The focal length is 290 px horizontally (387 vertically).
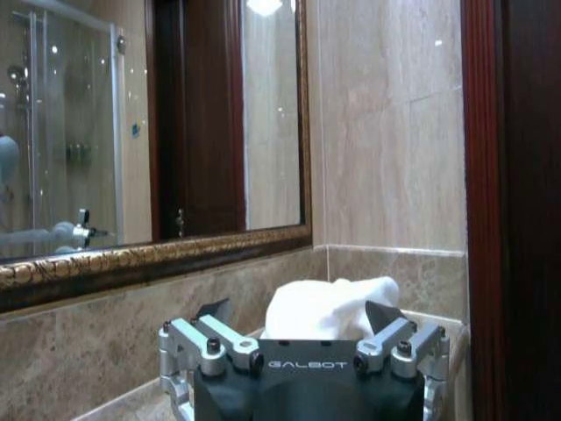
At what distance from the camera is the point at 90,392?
16.64 inches

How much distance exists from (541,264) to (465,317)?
19.5cm

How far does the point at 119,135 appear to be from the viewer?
1881mm

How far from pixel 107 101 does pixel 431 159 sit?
2090 millimetres

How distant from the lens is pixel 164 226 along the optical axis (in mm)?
1578

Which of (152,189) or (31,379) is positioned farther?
(152,189)

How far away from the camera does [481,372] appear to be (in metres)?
0.629

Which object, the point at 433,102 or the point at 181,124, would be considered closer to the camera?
the point at 433,102

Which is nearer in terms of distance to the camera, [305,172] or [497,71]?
[497,71]

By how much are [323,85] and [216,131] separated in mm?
644

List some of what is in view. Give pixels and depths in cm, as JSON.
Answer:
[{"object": "towel", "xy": [330, 308], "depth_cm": 54.3}]

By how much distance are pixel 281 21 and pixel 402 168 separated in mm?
620

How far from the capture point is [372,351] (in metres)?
0.126

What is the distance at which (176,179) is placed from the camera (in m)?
1.586

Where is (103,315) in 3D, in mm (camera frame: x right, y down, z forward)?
(-275, 115, 438)

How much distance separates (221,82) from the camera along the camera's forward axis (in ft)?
4.445

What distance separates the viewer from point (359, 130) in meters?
0.844

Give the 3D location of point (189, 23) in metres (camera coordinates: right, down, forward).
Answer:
(-0.504, -0.778, 1.540)
